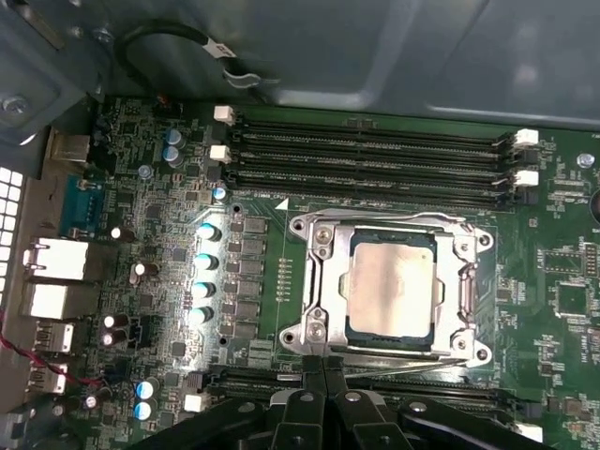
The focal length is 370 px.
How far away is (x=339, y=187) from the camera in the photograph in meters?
0.189

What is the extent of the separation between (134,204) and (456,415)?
0.554 ft

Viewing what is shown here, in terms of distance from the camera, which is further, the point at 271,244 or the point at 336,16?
the point at 271,244

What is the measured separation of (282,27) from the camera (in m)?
0.142

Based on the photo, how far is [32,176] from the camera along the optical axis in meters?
0.159

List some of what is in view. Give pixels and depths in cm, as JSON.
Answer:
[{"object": "thin locking lever", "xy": [424, 367], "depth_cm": 17.7}, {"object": "cpu cover", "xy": [461, 282], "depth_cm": 17.9}]

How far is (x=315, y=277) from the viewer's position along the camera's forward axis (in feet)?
0.594

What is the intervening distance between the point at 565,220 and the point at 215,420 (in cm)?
19.1

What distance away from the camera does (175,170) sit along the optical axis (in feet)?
0.635

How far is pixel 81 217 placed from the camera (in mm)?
181

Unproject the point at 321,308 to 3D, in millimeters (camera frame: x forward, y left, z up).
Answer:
(179, -11, -38)

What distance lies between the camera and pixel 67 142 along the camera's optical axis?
0.556 ft

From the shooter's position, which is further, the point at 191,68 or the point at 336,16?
the point at 191,68

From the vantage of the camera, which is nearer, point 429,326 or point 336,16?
point 336,16

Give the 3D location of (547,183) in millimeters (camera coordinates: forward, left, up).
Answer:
(191, -130, 24)

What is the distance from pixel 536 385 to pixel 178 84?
23.0cm

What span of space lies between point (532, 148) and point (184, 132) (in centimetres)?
18.3

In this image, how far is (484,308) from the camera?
0.183 meters
